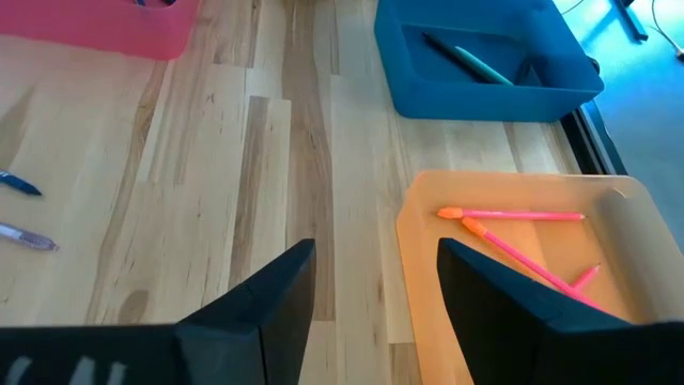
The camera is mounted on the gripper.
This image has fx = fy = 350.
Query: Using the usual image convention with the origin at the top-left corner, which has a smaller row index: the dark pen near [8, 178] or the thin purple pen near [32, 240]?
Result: the dark pen
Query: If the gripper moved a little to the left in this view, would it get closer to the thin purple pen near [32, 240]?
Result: yes
